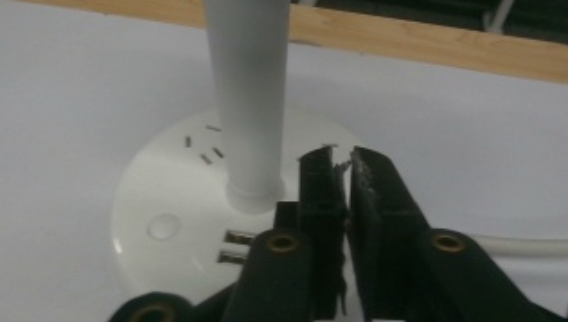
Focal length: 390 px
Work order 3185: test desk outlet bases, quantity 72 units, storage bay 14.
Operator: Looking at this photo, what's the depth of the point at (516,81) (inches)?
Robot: 10.7 inches
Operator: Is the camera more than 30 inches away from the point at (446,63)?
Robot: No
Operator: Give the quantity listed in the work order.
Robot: 72 units
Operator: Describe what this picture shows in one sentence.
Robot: A dark two-fingered gripper is in front of a round white base with power outlet slots, two USB-style ports and an upright white post, all on a pale surface with a wooden edge.
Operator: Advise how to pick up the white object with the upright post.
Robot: Grip the post and mind the cord.
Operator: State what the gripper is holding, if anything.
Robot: Nothing visible; its jaws look nearly closed.
